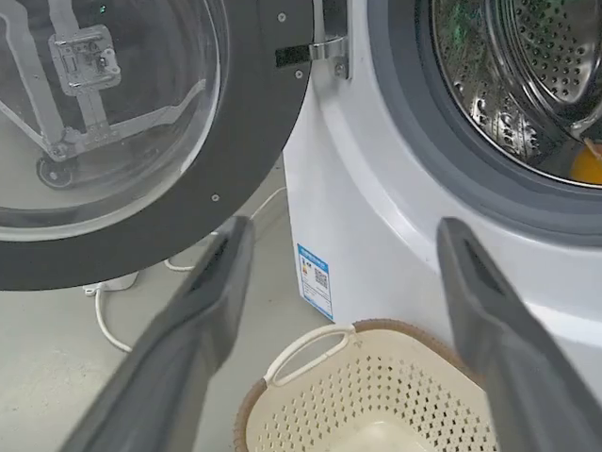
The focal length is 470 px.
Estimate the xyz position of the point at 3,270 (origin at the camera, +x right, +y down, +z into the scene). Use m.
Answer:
(-0.273, 0.041, 0.438)

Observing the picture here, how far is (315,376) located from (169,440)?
479 millimetres

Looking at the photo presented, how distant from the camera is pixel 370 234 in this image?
20.94 inches

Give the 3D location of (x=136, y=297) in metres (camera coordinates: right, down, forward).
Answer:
(-0.293, 0.128, 0.848)

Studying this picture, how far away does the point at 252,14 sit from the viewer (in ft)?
1.32

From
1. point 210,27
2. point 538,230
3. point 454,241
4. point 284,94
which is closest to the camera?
point 454,241

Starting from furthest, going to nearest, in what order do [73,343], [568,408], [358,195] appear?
[73,343]
[358,195]
[568,408]

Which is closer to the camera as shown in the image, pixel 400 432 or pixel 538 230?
pixel 538 230

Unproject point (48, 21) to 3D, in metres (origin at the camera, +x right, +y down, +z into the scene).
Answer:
(-0.172, -0.139, 0.316)

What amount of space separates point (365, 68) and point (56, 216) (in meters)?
0.31

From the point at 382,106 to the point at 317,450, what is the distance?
409 millimetres

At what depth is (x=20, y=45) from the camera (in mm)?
320

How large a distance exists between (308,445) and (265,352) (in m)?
0.18

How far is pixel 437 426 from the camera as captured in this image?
0.54 meters

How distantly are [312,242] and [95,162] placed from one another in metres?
0.34

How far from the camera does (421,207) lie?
47.2cm

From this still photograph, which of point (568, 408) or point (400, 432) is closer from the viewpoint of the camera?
point (568, 408)

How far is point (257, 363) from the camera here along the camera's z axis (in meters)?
0.69

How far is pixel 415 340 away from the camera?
515 millimetres

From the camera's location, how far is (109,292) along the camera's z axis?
86.6 centimetres

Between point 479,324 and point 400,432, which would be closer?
point 479,324

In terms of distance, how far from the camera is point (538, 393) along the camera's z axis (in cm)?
6.6

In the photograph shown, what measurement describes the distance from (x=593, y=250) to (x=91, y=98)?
40.0cm
